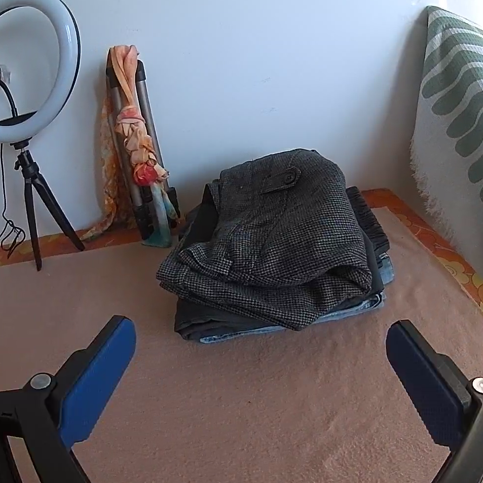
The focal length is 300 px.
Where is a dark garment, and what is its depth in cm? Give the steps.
Pixel: (284, 255)
Opposite edges: (161, 282), (355, 218)
Apparent size = √((355 − 161)² + (282 − 218)²) = 204 px
Real size ≈ 21.4 cm
Distance from the camera = focal length × real size / apparent size = 300 × 21.4 / 204 = 31.5 cm
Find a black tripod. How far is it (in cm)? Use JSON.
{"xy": [26, 164], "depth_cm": 38.6}
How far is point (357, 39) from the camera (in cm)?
45.7
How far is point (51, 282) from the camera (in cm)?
41.1
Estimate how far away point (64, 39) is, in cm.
29.9
